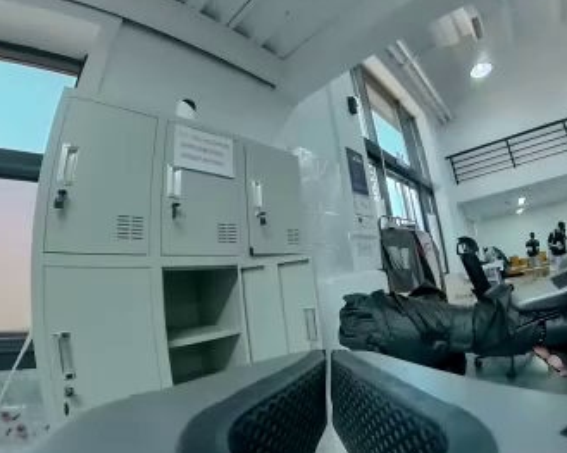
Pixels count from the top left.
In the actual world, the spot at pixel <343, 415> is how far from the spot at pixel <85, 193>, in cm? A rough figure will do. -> 81 centimeters.
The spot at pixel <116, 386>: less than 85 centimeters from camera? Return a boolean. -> True
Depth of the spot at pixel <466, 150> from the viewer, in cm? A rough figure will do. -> 535 centimeters.
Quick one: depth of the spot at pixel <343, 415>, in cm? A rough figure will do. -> 9 centimeters.
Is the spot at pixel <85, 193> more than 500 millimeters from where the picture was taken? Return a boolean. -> True
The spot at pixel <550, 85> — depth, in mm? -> 3542 millimeters.
